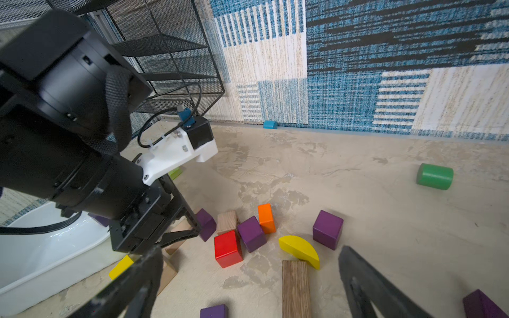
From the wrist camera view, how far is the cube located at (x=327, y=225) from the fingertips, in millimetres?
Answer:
166 mm
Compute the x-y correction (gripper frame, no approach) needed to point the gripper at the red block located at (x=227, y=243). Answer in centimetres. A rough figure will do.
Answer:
left by 3 cm and down by 12 cm
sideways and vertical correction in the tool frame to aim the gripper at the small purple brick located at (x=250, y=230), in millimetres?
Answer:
left by 4 mm and down by 107 mm
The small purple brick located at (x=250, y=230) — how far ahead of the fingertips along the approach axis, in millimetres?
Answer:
118 mm
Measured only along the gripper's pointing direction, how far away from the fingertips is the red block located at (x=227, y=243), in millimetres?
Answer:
106 mm
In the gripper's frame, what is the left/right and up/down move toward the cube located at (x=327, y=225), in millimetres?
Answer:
right by 95 mm and down by 86 mm
